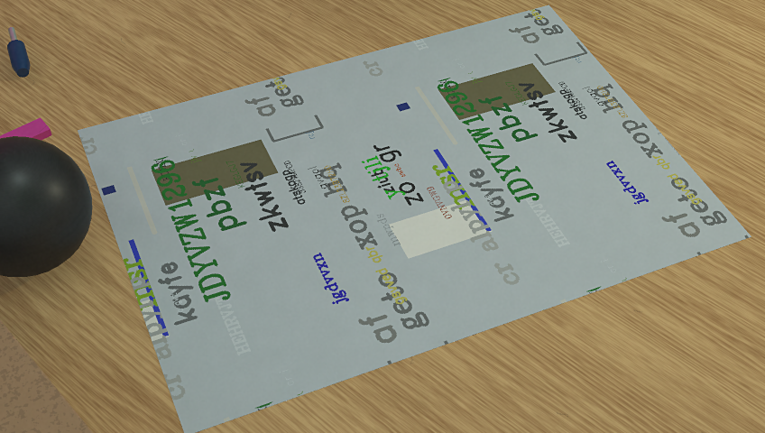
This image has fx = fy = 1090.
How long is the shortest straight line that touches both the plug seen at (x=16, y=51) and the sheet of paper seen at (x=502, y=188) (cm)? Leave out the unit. 5.7
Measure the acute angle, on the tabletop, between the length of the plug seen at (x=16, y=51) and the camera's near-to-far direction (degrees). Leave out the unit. 22
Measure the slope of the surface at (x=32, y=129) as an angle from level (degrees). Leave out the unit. 0
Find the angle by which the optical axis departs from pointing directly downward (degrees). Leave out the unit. 42
